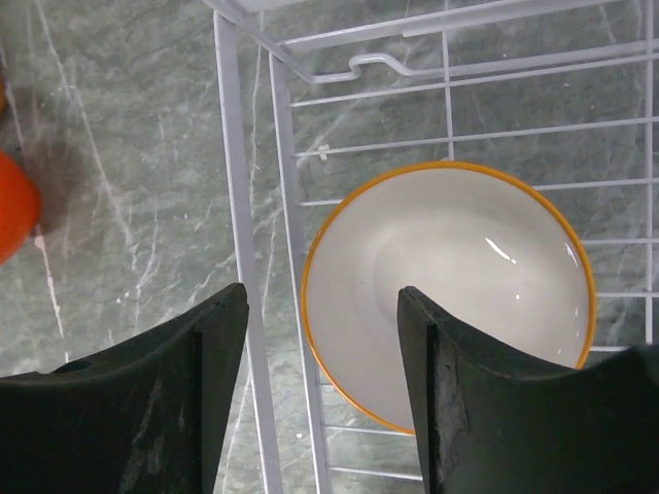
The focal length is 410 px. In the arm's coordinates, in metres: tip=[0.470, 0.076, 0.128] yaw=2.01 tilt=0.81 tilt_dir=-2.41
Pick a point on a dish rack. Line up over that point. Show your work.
Dish rack: at (232, 18)
Going straight down, the gripper lands at: (345, 278)
Gap right in the image ≈ -0.042 m
Gap up in the image ≈ 0.104 m
Image right, in the arm's axes = (cos(yaw), sin(yaw)) = (cos(2.01), sin(2.01)) = (-0.425, 0.905)
Image up, in the arm's axes = (-sin(yaw), cos(yaw)) = (-0.905, -0.425)
Move = gap right × image right + gap up × image up = -0.042 × (-0.425, 0.905) + 0.104 × (-0.905, -0.425) = (-0.076, -0.082) m
Goal = tip + move = (0.470, 0.076) + (-0.076, -0.082) = (0.394, -0.006) m
Length of the move = √((-0.076)² + (-0.082)²) = 0.112 m
Lined up before moving (within 0.02 m)? 0.112 ≥ 0.02, so no
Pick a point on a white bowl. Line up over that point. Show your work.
White bowl: at (460, 232)
Going straight down, the gripper lands at: (345, 278)
Gap right in the image ≈ 0.046 m
Gap up in the image ≈ 0.020 m
Image right, in the arm's axes = (cos(yaw), sin(yaw)) = (cos(2.01), sin(2.01)) = (-0.425, 0.905)
Image up, in the arm's axes = (-sin(yaw), cos(yaw)) = (-0.905, -0.425)
Move = gap right × image right + gap up × image up = 0.046 × (-0.425, 0.905) + 0.020 × (-0.905, -0.425) = (-0.038, 0.033) m
Goal = tip + move = (0.470, 0.076) + (-0.038, 0.033) = (0.432, 0.109) m
Length of the move = √((-0.038)² + 0.033²) = 0.050 m
Lined up before moving (within 0.02 m)? 0.050 ≥ 0.02, so no
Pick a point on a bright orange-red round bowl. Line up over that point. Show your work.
Bright orange-red round bowl: at (19, 195)
Going straight down, the gripper lands at: (345, 278)
Gap right in the image ≈ -0.264 m
Gap up in the image ≈ 0.036 m
Image right, in the arm's axes = (cos(yaw), sin(yaw)) = (cos(2.01), sin(2.01)) = (-0.425, 0.905)
Image up, in the arm's axes = (-sin(yaw), cos(yaw)) = (-0.905, -0.425)
Move = gap right × image right + gap up × image up = -0.264 × (-0.425, 0.905) + 0.036 × (-0.905, -0.425) = (0.080, -0.254) m
Goal = tip + move = (0.470, 0.076) + (0.080, -0.254) = (0.550, -0.178) m
Length of the move = √(0.080² + (-0.254)²) = 0.266 m
Lined up before moving (within 0.02 m)? 0.266 ≥ 0.02, so no
